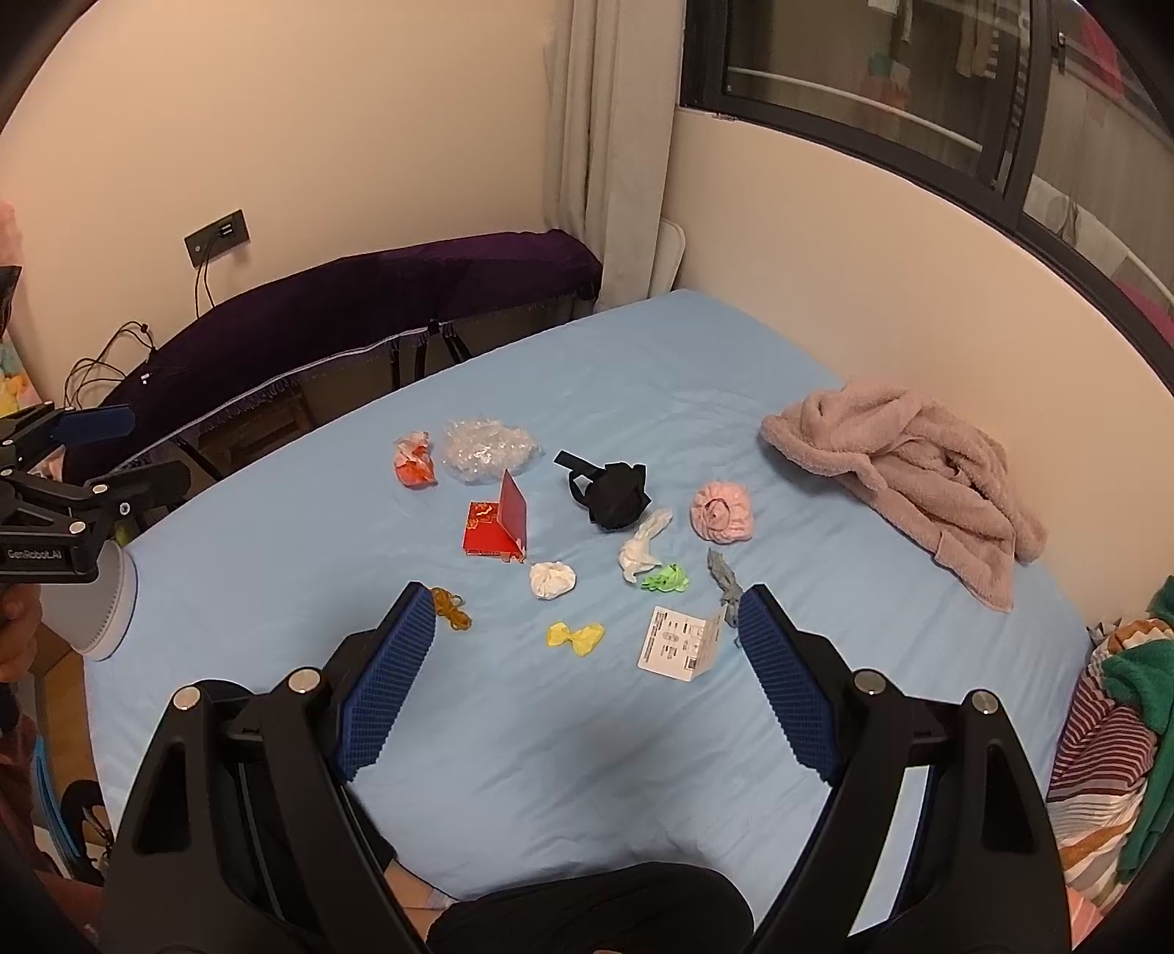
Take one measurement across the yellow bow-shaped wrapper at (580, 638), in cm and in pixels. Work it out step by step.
Real span ≈ 6.5 cm
Edges: (546, 637), (600, 640)
Span in pixels = sqrt((600 - 546)^2 + (640 - 637)^2) = 54 px
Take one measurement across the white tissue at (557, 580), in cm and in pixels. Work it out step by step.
Real span ≈ 5.7 cm
Edges: (530, 580), (575, 580)
Span in pixels = 575 - 530 = 45 px
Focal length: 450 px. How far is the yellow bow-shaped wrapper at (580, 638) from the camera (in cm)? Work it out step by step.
Depth = focal length * real span / span in pixels = 450 * 6.5 / 54 = 54.2 cm
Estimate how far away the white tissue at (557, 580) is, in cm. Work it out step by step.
Depth = focal length * real span / span in pixels = 450 * 5.7 / 45 = 57.0 cm
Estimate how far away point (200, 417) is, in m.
0.722
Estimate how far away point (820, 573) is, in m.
0.575
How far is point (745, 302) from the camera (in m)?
1.035
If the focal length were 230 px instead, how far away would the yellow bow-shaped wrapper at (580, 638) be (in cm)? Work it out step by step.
Depth = focal length * real span / span in pixels = 230 * 6.5 / 54 = 27.7 cm
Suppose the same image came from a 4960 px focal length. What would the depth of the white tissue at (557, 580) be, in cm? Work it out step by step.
Depth = focal length * real span / span in pixels = 4960 * 5.7 / 45 = 628.3 cm
